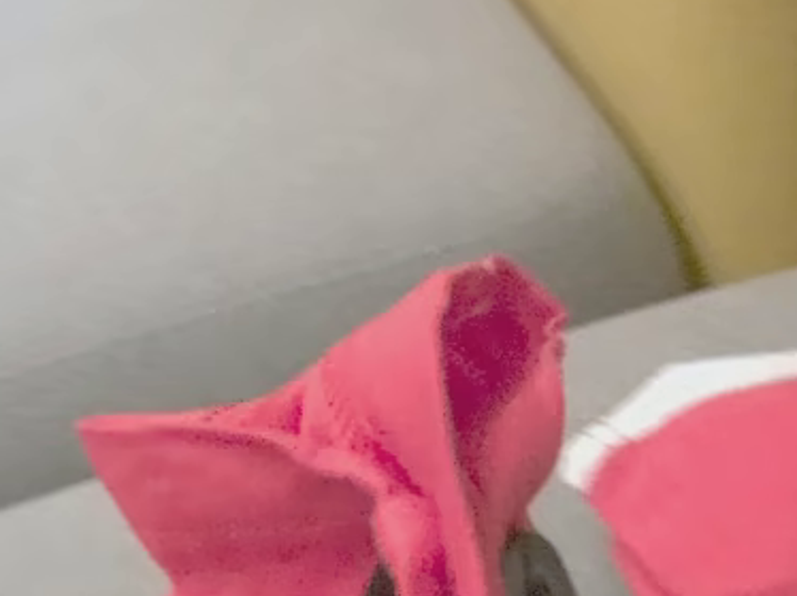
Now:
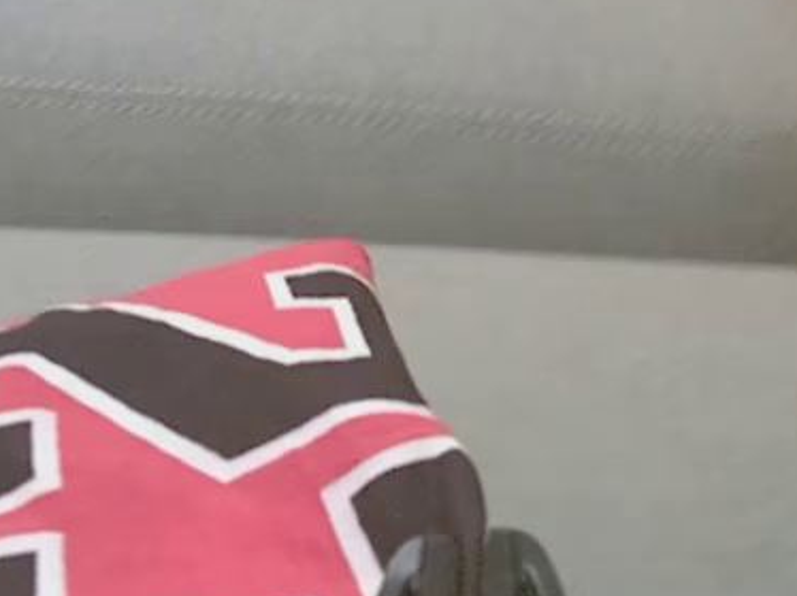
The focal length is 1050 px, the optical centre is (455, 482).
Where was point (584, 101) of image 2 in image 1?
[387, 240]
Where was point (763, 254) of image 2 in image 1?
[579, 304]
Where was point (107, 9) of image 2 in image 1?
out of view
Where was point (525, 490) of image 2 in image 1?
out of view
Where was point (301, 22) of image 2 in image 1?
[143, 260]
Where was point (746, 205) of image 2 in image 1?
[549, 272]
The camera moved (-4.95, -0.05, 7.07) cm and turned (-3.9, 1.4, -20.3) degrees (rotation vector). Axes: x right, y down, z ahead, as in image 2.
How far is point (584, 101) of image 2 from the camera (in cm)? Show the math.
Match in image 1: (387, 240)
Lens distortion: small
Corrected for the turn = (387, 240) rotated by (3.9, -1.4, 20.3) degrees = (463, 151)
Disparity in x = 463 - 584 = -121 px
Pixels from centre = 463 - 455 = 8 px
Depth = (focal length * move right - pixels from centre * move ahead) / disparity = (1050 * (-4.95) - 8 * 7.07) / (-121) = (-5197.5 - 56.56) / (-121) = -5254.06 / (-121) = 43.4 cm
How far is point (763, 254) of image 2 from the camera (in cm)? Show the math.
Match in image 1: (579, 304)
Lens distortion: small
Corrected for the turn = (579, 304) rotated by (3.9, -1.4, 20.3) degrees = (622, 282)
Disparity in x = 622 - 763 = -141 px
Pixels from centre = 622 - 455 = 167 px
Depth = (focal length * move right - pixels from centre * move ahead) / disparity = (1050 * (-4.95) - 167 * 7.07) / (-141) = (-5197.5 - 1180.69) / (-141) = -6378.19 / (-141) = 45.2 cm
